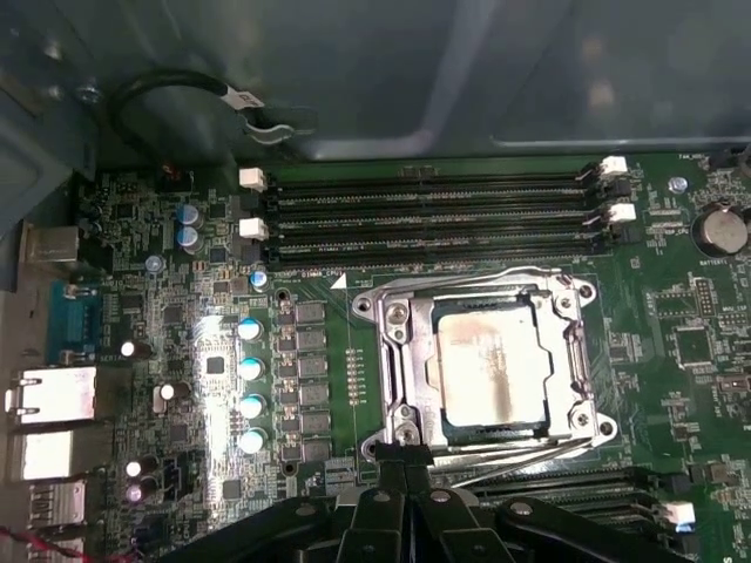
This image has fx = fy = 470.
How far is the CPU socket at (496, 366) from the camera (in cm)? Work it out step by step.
True size: about 8.4 cm
Opposite edges: (382, 377), (586, 358)
Size in pixels = sqrt((586 - 382)^2 + (377 - 358)^2) = 205 px
Depth = focal length * true size / size in pixels = 470 * 8.4 / 205 = 19.3 cm
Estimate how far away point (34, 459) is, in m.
0.145
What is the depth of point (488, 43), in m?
0.139
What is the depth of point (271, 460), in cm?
17.7
